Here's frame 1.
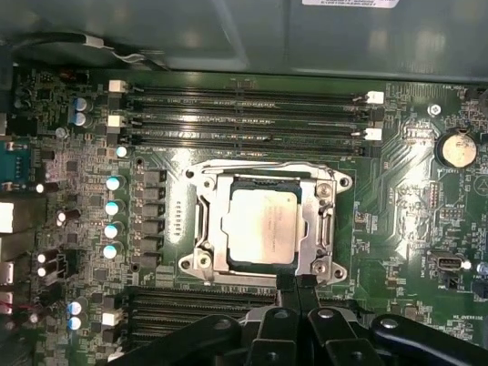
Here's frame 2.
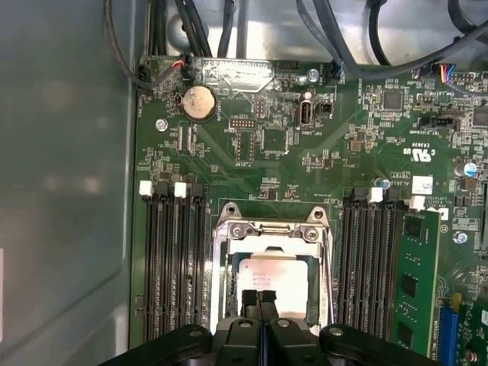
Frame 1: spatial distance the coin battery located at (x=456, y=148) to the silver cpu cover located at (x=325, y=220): 3.5 inches
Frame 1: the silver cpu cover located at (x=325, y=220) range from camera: 8.4 inches
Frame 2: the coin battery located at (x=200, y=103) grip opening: 0.9 inches
